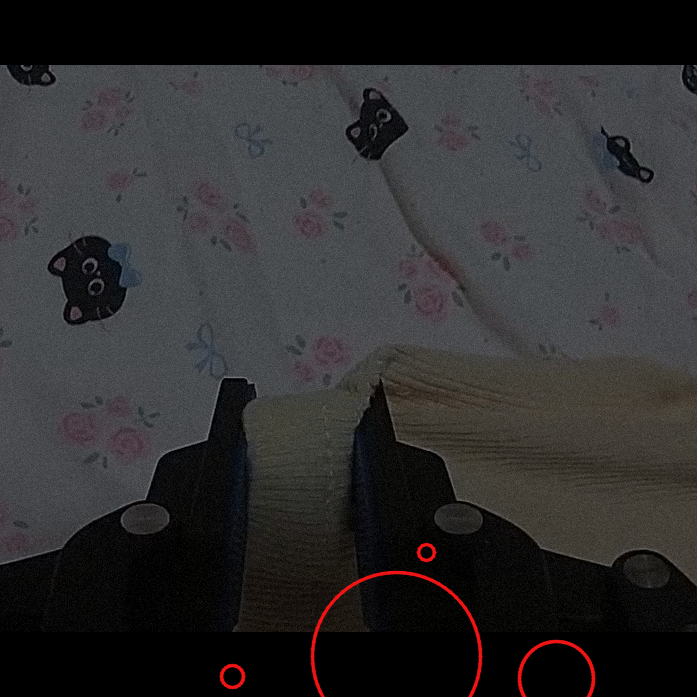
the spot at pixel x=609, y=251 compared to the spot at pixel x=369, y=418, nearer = spot at pixel x=369, y=418
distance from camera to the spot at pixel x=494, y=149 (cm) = 25
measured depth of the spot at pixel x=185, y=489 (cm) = 9
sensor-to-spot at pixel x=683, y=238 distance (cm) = 24
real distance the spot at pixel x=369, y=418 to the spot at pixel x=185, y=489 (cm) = 3
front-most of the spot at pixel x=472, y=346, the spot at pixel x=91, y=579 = spot at pixel x=91, y=579
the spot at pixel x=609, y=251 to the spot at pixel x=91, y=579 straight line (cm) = 22
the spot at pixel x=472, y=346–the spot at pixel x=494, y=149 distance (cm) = 9
